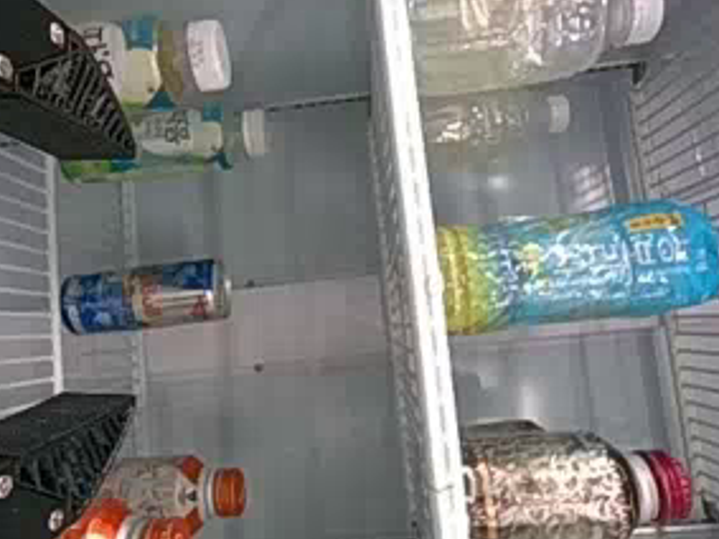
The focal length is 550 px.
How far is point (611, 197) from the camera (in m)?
0.590
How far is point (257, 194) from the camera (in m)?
0.614
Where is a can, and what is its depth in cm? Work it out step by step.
Location: (166, 293)
Opposite edges: (63, 308), (229, 287)
Size in pixels = √((229 − 63)² + (308 − 287)²) = 167 px
Physical size ≈ 13.5 cm
Distance from the camera = focal length × physical size ÷ size in pixels = 550 × 13.5 ÷ 167 = 44.5 cm
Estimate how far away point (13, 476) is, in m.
0.124
